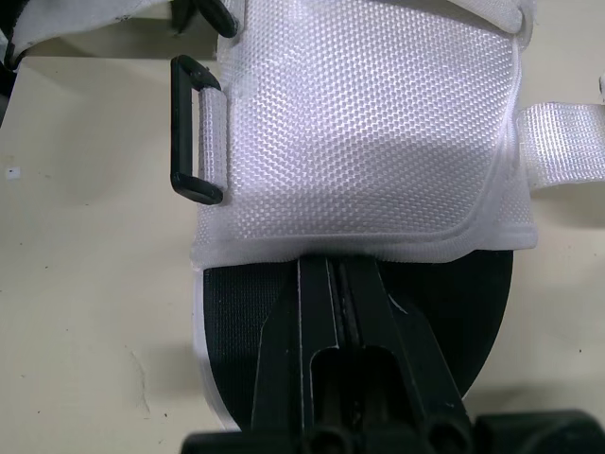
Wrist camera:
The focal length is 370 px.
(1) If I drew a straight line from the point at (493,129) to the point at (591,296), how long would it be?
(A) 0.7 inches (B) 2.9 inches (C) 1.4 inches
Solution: (B) 2.9 inches
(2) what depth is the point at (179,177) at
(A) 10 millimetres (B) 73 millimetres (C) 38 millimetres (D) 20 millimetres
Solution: (B) 73 millimetres
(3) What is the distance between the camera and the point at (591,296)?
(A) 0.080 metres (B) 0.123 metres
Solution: (B) 0.123 metres
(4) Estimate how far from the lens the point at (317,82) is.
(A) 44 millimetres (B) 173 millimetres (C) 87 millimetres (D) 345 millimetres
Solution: (C) 87 millimetres
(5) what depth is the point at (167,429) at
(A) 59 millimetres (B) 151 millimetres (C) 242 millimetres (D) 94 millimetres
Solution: (D) 94 millimetres
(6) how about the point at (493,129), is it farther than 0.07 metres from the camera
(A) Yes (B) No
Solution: (A) Yes
